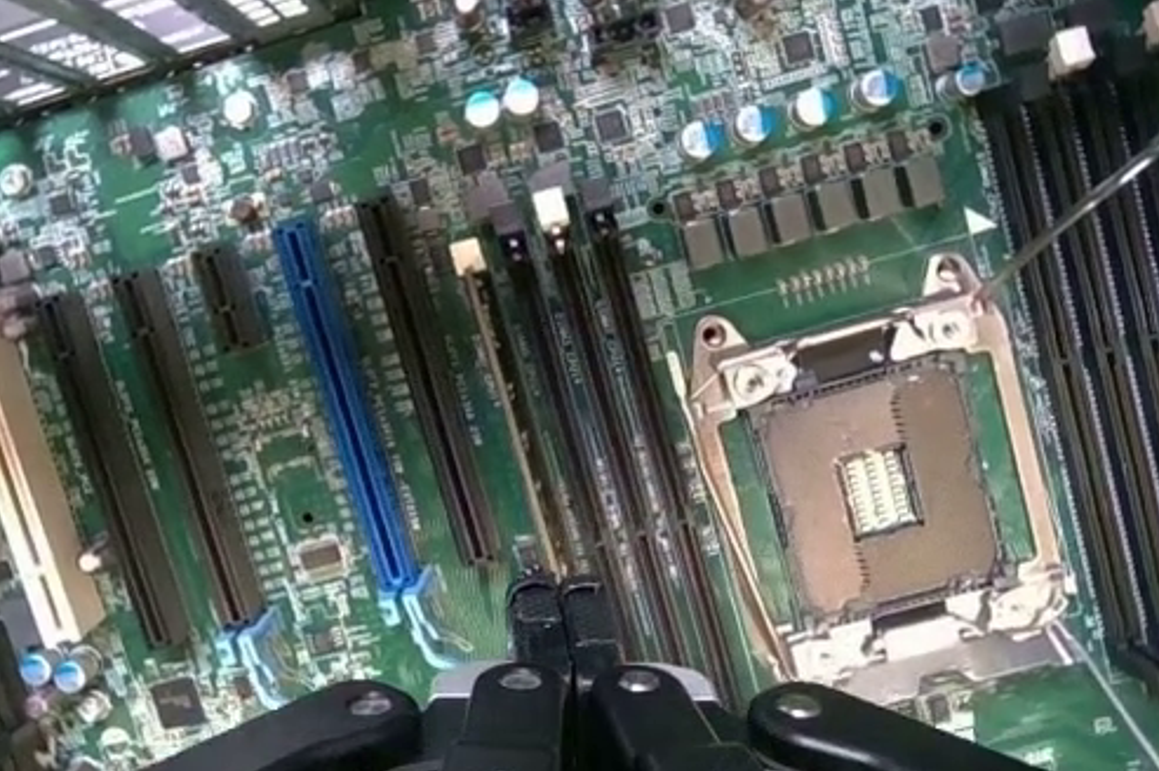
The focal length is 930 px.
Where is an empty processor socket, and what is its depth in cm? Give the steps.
Location: (878, 473)
Edges: (838, 330), (928, 679)
Apparent span = √((928 − 838)² + (679 − 330)²) = 360 px
Real span ≈ 8.4 cm
Depth = focal length × real span ÷ apparent span = 930 × 8.4 ÷ 360 = 21.7 cm
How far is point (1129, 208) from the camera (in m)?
0.208
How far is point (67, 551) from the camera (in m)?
0.223
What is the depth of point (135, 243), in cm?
22.4
